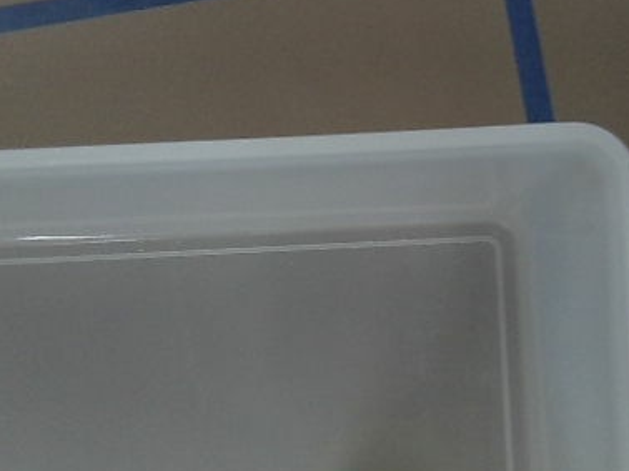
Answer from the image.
1. how far is the spot at (x=218, y=49) from the spot at (x=433, y=2) in real life
No need to be exact.
80 mm or so.
2. Please report the distance between the lens and the spot at (x=338, y=436). No need to be exact.
Looks like 268 mm.
3. Checking: how far is the spot at (x=433, y=2) from my camera right now? No need to be exact.
It's 282 mm away.
4. Need depth of the spot at (x=52, y=280) from the camera. No need to be exact.
Depth: 281 mm.
5. Check whether the distance from the camera to the spot at (x=218, y=49) is below 130 mm.
Nope.
